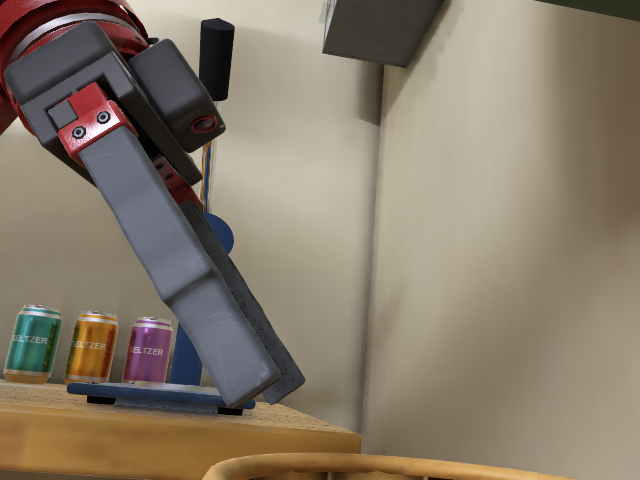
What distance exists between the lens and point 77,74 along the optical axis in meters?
0.190

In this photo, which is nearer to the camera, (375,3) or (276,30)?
(375,3)

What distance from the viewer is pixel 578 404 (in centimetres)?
38.4

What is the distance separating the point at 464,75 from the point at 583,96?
28.5cm

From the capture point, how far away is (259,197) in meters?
1.065

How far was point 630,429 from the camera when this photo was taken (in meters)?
0.332

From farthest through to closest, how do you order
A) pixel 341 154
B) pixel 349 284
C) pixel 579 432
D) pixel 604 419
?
pixel 341 154, pixel 349 284, pixel 579 432, pixel 604 419

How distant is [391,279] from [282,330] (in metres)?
0.238

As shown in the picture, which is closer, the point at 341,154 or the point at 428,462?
the point at 428,462

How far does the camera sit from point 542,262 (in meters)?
0.455

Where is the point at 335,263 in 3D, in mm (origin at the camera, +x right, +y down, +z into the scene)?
(31, 46, 1055)

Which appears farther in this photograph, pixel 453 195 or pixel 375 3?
pixel 375 3

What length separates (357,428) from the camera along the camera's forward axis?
0.981 metres

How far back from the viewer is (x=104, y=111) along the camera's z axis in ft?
0.593

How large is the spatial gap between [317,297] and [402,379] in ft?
0.966

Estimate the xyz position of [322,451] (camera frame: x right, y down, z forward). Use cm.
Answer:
(0.2, 14.7, 37.2)

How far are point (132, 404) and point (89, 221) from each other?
0.601 m

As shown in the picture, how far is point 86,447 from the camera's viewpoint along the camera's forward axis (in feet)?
1.145

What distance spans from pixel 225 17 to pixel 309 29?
184 millimetres

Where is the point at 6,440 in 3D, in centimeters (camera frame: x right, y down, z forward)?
(-20.1, 12.9, 34.2)

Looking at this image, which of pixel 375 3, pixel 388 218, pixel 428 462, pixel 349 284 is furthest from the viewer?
pixel 349 284

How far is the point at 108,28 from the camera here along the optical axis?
0.709 ft

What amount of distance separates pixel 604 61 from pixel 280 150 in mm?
755
